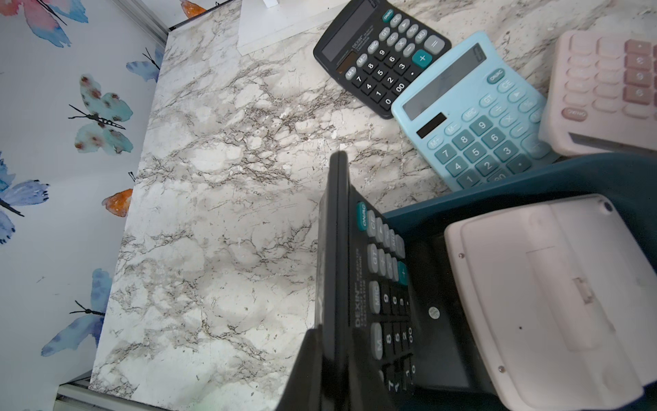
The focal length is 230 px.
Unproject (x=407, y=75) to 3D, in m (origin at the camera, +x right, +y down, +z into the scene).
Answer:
(0.090, -0.149, 0.274)

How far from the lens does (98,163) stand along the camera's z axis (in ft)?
1.574

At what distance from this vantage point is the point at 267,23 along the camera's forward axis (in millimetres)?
397

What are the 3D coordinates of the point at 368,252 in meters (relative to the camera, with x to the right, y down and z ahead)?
(0.020, 0.022, 0.127)

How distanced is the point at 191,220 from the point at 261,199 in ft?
0.444

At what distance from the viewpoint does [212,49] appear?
18.13 inches

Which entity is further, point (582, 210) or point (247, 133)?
point (247, 133)

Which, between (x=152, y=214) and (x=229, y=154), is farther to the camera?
(x=152, y=214)

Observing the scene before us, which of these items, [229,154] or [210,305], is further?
[229,154]

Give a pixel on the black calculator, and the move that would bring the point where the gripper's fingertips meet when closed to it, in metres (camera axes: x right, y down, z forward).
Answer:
(376, 284), offset (0.025, -0.012, 0.033)

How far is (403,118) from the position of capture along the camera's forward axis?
255mm

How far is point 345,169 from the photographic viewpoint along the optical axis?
105mm

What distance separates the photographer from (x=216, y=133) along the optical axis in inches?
15.80

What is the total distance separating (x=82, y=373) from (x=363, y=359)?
0.637 m

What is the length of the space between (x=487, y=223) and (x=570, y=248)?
0.049 meters

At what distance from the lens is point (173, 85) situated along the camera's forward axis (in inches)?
18.86

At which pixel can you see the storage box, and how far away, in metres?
(569, 174), 0.170 metres

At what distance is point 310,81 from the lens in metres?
0.355

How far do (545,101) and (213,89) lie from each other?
0.489m
